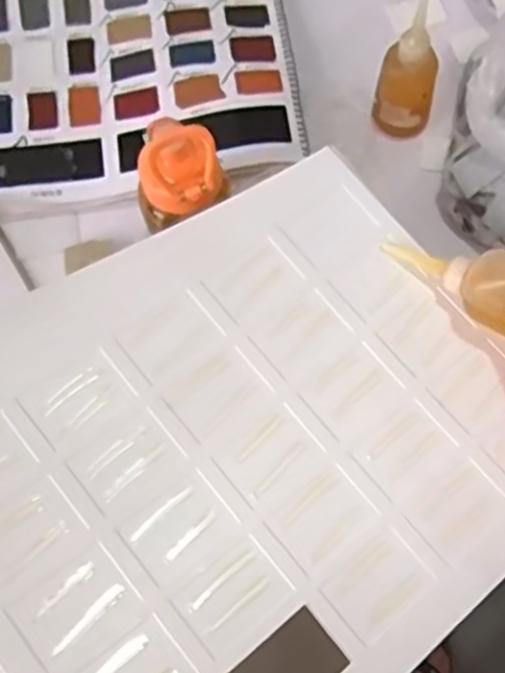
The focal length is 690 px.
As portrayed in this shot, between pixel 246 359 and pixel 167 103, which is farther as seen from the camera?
pixel 167 103

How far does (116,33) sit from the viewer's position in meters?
0.833

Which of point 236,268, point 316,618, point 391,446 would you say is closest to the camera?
point 316,618

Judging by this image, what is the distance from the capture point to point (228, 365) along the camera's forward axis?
530 mm

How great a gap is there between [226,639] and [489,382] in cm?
27.7

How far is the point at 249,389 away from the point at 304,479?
0.080m

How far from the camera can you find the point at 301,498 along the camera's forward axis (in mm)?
491

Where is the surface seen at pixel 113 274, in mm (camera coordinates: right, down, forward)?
(-109, -48, 561)

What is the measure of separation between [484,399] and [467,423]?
0.026m

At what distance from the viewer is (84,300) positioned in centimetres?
54.8

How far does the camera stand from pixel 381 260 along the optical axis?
1.880ft

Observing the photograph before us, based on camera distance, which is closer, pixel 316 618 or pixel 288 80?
pixel 316 618

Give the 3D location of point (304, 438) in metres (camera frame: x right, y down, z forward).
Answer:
(0.039, 0.077, 0.509)

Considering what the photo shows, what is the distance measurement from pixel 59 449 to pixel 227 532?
0.432ft

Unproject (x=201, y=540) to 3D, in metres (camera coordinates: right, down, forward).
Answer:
(-0.035, 0.141, 0.470)

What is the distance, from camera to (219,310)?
1.791 ft

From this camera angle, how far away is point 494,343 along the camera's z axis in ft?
1.776

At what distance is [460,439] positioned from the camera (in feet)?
1.682

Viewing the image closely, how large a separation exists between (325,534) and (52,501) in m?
0.190

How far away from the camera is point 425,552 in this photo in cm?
47.7

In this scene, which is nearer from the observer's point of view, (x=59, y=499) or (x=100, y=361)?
(x=59, y=499)

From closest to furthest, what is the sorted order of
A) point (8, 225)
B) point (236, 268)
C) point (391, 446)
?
point (391, 446), point (236, 268), point (8, 225)

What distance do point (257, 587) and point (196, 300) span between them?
0.223 metres
